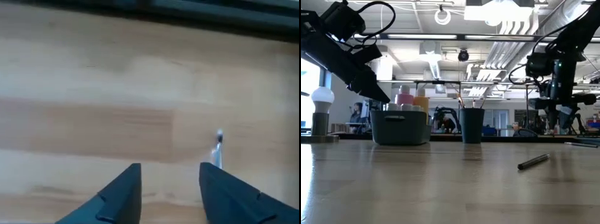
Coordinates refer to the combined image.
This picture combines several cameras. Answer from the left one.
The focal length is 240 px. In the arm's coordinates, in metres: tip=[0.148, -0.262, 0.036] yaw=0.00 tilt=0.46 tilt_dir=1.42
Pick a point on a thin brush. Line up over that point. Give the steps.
Thin brush: pixel (216, 150)
Going straight down, the gripper lands at: (163, 166)
Error right in the image ≈ 0.038 m
Error up in the image ≈ 0.011 m
Image right, in the arm's axes = (cos(yaw), sin(yaw)) = (cos(0.00), sin(0.00)) = (1.000, 0.000)
Image up, in the arm's axes = (-sin(yaw), cos(yaw)) = (0.000, 1.000)
Move = error right * image right + error up * image up = 0.038 * (1.000, 0.000) + 0.011 * (0.000, 1.000) = (0.038, 0.011) m
New position = tip + move = (0.148, -0.262) + (0.038, 0.011) = (0.186, -0.251) m
Distance to move = sqrt(0.038^2 + 0.011^2) = 0.040 m
Already lined up (within 0.02 m)? 0.040 >= 0.02, so no
